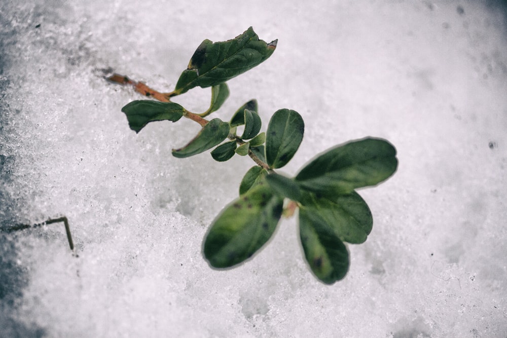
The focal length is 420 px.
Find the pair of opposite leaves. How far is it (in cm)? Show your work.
Pixel: (314, 204)
Endpoints: (205, 252), (396, 165)
Apparent size = √((396 − 205)² + (252 − 165)²) = 210 px
Actual size ≈ 3.9 cm
Distance = focal length × actual size ÷ apparent size = 420 × 3.9 ÷ 210 = 7.8 cm
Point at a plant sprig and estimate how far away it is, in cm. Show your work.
Pixel: (268, 155)
Endpoints: (116, 74), (361, 242)
Apparent size = √((361 − 116)² + (242 − 74)²) = 297 px
Actual size ≈ 5.7 cm
Distance = focal length × actual size ÷ apparent size = 420 × 5.7 ÷ 297 = 8.1 cm
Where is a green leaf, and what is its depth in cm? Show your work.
Pixel: (224, 60)
Endpoints: (176, 83), (276, 40)
Apparent size = √((276 − 176)² + (83 − 40)²) = 109 px
Actual size ≈ 2.3 cm
Distance = focal length × actual size ÷ apparent size = 420 × 2.3 ÷ 109 = 8.9 cm
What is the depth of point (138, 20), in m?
0.113
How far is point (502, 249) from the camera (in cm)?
11.2
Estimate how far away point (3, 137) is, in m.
0.098
